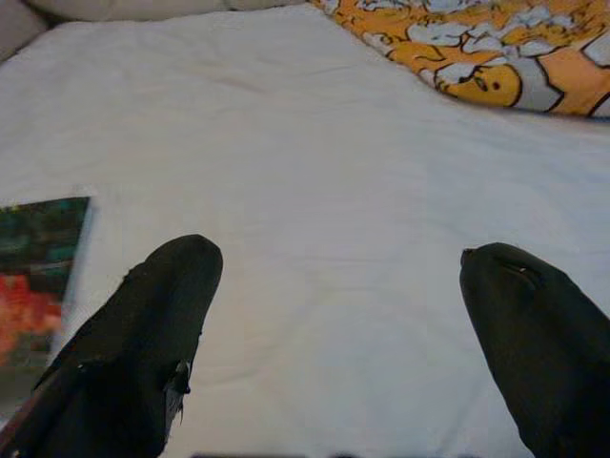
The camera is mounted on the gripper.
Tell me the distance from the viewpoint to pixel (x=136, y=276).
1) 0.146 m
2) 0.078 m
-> 2
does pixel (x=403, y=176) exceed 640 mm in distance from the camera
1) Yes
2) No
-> 2
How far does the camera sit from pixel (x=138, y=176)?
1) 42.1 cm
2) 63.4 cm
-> 1
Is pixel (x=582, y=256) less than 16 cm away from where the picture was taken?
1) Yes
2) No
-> 2
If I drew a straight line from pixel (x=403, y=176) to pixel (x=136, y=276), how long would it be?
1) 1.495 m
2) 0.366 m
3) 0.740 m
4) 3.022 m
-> 2
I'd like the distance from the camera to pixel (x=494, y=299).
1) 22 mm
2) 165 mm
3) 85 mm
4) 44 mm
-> 3
